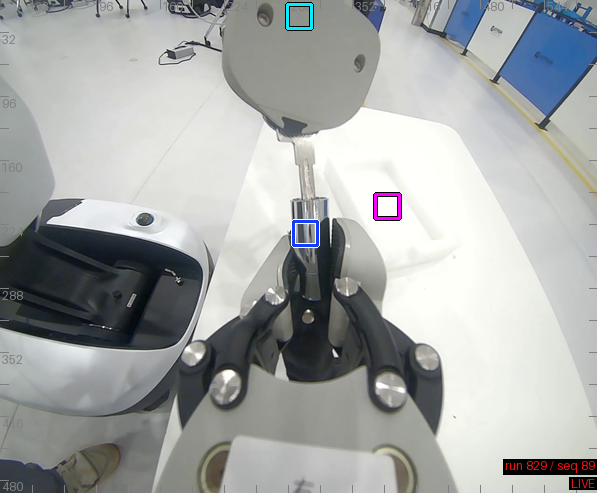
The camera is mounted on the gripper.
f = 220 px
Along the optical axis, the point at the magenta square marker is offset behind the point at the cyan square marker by 370 mm.
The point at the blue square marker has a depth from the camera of 105 mm.
